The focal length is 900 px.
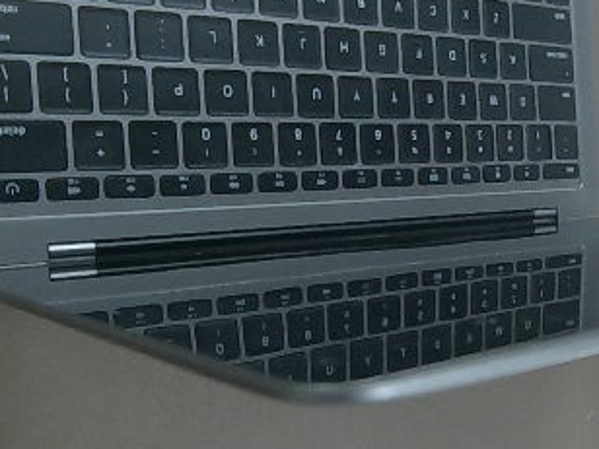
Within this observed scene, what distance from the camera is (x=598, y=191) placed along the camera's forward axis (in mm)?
444

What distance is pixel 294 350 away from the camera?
14.4 centimetres

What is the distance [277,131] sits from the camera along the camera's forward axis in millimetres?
344

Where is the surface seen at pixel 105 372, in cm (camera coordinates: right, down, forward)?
(-6.6, 5.1, 31.5)

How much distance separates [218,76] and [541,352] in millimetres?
220

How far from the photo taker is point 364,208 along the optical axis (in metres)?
0.36

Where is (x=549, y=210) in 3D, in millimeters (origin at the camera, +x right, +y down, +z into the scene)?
(119, -7, 423)

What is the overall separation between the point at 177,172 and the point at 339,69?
8.1 cm

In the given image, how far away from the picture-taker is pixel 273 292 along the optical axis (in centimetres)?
23.5

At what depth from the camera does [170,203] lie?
1.056 feet

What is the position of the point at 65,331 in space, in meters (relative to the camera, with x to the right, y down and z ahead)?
(-0.078, 0.036, 0.310)

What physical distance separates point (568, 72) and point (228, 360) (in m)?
0.34

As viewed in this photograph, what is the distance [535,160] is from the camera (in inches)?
16.45

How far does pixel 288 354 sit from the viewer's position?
14.0cm

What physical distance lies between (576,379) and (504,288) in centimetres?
25.1

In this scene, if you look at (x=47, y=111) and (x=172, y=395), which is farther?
(x=172, y=395)

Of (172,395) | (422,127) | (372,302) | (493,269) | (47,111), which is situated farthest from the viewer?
(422,127)

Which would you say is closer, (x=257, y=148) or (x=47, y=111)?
(x=47, y=111)

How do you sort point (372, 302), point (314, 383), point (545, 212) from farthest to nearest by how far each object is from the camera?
point (545, 212) > point (372, 302) > point (314, 383)

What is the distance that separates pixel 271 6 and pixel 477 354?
236 mm

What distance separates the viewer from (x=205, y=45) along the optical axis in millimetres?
329

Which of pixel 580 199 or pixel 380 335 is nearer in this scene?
pixel 380 335

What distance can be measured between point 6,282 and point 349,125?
0.488 ft
